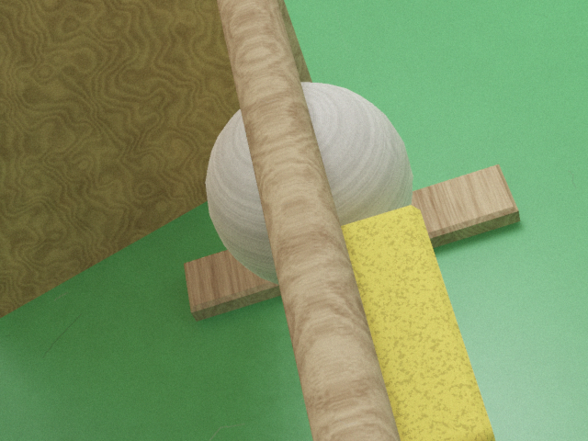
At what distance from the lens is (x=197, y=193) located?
54.3cm

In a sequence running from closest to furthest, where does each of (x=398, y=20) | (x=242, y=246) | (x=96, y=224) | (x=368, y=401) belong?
1. (x=368, y=401)
2. (x=242, y=246)
3. (x=96, y=224)
4. (x=398, y=20)

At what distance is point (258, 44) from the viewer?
0.981 feet

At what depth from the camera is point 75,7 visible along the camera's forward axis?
0.438 metres

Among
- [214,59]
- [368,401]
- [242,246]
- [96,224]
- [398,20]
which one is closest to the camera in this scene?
[368,401]

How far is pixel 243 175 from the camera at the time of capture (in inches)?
12.36

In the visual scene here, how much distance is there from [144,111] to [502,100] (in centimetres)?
18.3

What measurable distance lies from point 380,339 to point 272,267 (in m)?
0.066

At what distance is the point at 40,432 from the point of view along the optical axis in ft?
1.609

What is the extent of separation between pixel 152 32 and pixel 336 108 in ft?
0.566

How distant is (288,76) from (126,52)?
0.190m

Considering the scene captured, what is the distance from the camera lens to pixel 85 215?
0.518 metres

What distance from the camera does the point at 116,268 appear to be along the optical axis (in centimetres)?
53.8

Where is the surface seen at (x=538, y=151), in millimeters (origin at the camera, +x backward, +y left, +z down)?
(-514, -120, -34)

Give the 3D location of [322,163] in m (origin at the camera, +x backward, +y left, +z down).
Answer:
(-0.277, -0.007, -0.015)

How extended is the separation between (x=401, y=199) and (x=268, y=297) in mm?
187

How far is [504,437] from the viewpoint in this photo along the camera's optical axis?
1.413ft

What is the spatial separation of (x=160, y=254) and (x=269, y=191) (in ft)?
0.909

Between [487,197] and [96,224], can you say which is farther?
[96,224]

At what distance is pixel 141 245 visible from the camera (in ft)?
1.781

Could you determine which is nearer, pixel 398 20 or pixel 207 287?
pixel 207 287

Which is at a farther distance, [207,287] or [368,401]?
[207,287]

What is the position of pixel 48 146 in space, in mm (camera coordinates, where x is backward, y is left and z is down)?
(-479, 112, -34)
